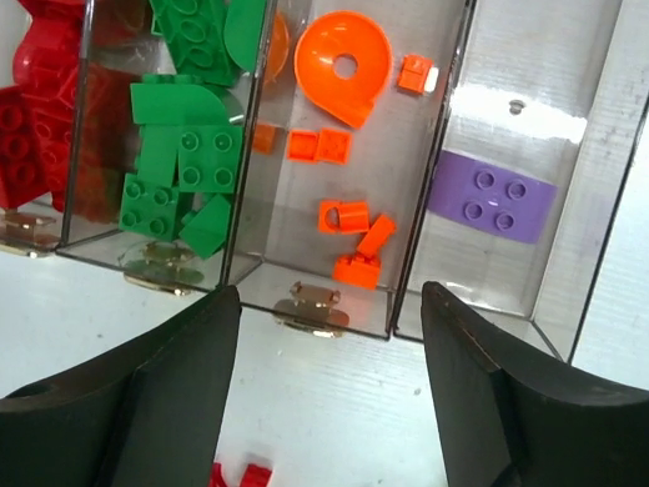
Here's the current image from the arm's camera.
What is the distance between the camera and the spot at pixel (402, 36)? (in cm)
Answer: That's 24.9 centimetres.
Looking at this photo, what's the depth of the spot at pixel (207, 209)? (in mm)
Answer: Estimated at 248 millimetres.
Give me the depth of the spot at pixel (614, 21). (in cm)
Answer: Roughly 23.2 centimetres from the viewpoint.
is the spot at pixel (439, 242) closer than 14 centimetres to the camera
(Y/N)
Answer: N
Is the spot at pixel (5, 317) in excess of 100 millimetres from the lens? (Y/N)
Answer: Y
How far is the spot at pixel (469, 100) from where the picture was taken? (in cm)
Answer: The camera is 25.0 centimetres from the spot at pixel (469, 100).
